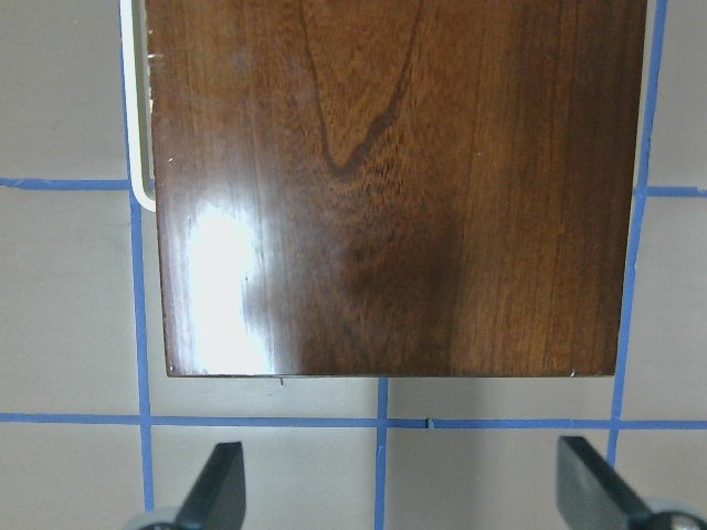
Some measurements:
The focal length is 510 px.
Find the depth of the spot at [424, 443]. Tell me briefly. Answer: Roughly 52.8 centimetres from the viewpoint.
The spot at [558, 258] and the spot at [499, 437]: distance? Tell me briefly. Answer: About 30.5 centimetres.
Guess how far the spot at [499, 437] is from the lens. Answer in a sentence. Answer: Its depth is about 52.8 centimetres.
What's the depth of the spot at [232, 208] in this frame? Answer in a sentence. Answer: It's roughly 27.8 centimetres from the lens.
Depth to the spot at [328, 402], please. Answer in a sentence. Answer: It's roughly 51.9 centimetres from the lens.
